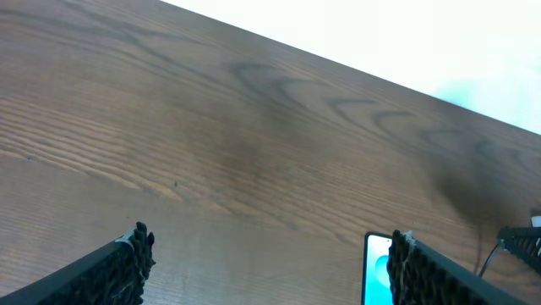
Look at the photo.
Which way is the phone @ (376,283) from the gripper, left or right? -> right
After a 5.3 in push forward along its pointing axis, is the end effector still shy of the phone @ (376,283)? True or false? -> true
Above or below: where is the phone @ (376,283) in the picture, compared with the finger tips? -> below
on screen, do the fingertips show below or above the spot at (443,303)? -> above
